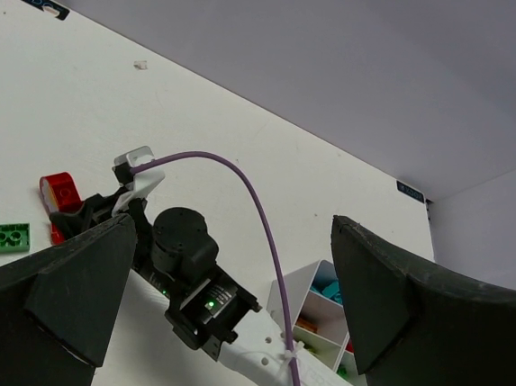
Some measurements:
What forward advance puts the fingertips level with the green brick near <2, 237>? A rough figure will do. Around 146 millimetres.
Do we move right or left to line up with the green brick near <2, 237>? Left.
